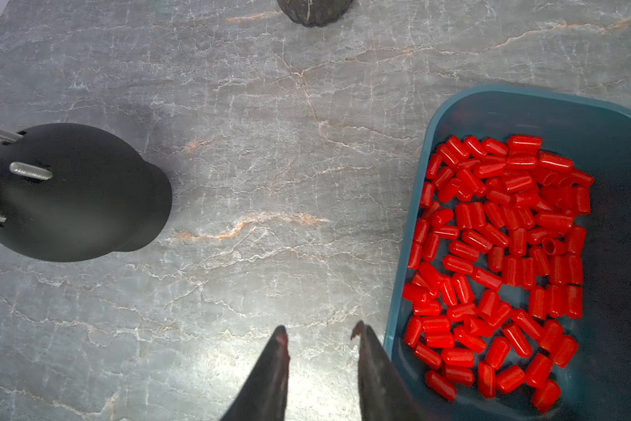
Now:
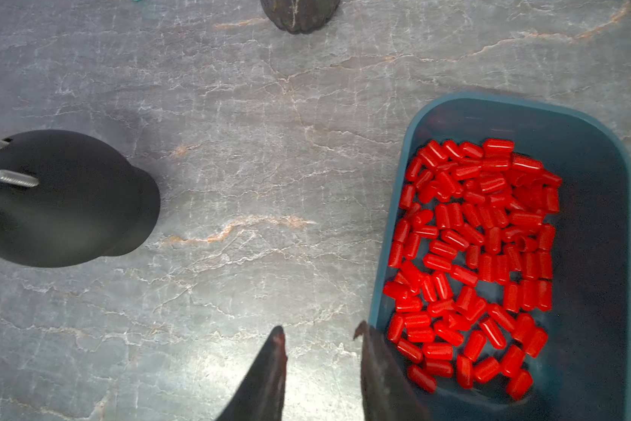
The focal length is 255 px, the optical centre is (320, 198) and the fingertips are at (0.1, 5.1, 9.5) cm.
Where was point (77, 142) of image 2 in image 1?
[91, 136]
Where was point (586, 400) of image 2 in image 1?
[620, 416]
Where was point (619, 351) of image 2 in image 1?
out of view
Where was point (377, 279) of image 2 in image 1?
[395, 281]
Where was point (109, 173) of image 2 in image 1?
[122, 167]
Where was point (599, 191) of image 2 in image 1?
out of view
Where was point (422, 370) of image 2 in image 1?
[441, 377]
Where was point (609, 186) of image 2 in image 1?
out of view
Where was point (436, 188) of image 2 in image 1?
[457, 186]
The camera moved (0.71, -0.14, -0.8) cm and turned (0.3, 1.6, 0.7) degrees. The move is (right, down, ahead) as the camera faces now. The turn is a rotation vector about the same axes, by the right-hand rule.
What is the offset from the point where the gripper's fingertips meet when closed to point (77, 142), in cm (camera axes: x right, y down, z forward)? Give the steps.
Match in image 1: (91, 136)
Lens distortion: small
Corrected for the turn = (91, 136) rotated by (-0.3, -1.6, -0.7) degrees = (77, 139)
Parallax in y = 139 - 142 = -3 px, too small to triangulate
Depth by eye ≈ 22.0 cm
Right of the camera ≈ -21.0 cm
Down from the camera ≈ -4.5 cm
Offset = (right, down, depth) - fingertips = (-21.0, -4.5, 22.0) - (0.1, 5.1, 9.5) = (-21.1, -9.6, 12.5) cm
Would the fingertips close on that exact spot? no
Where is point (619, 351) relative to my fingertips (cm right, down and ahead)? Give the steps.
Match in image 1: out of view, so can't triangulate
Depth by eye ≈ 16.7 cm
Right of the camera ≈ 19.6 cm
Down from the camera ≈ 9.4 cm
Offset = (right, down, depth) - fingertips = (19.6, 9.4, 16.7) - (0.1, 5.1, 9.5) = (19.5, 4.3, 7.2) cm
Would the fingertips close on that exact spot? no
